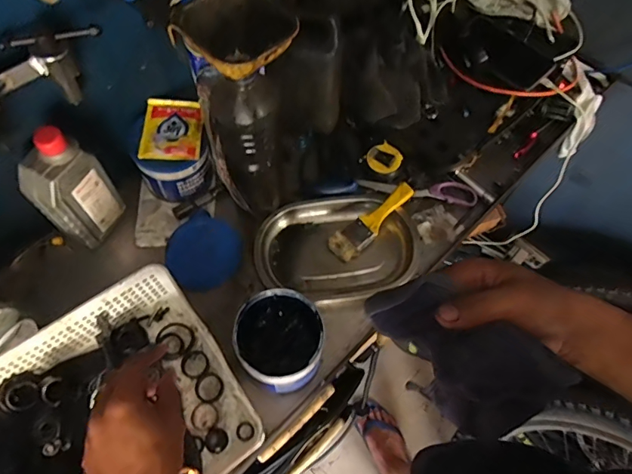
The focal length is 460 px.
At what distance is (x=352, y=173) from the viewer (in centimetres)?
71.0

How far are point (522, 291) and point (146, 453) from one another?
0.319 m

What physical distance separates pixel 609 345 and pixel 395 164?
40.8 centimetres

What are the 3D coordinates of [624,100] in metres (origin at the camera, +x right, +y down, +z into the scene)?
(0.542, -0.240, 0.810)

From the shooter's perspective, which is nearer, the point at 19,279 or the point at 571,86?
the point at 19,279

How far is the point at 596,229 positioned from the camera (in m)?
1.059

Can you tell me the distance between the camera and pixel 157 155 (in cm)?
60.5

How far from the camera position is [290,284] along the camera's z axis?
0.637 m

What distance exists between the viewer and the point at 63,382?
1.789ft

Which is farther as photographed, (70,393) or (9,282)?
(9,282)

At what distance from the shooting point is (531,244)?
124.4 centimetres

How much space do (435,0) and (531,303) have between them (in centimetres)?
62.3

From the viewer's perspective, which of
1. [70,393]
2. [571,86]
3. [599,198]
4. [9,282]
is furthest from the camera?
[599,198]

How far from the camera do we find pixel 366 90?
0.675m

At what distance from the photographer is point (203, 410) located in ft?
1.800

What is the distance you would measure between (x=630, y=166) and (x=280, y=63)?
28.90 inches

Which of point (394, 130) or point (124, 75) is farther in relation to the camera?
point (394, 130)

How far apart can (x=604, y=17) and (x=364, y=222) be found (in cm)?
53.9

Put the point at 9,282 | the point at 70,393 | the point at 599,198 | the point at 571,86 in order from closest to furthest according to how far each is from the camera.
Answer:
the point at 70,393, the point at 9,282, the point at 571,86, the point at 599,198

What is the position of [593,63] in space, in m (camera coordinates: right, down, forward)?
(0.496, -0.310, 0.822)

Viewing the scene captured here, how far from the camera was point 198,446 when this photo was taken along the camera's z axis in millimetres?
535

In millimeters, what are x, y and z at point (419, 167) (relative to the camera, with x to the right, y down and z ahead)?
(156, -105, 693)
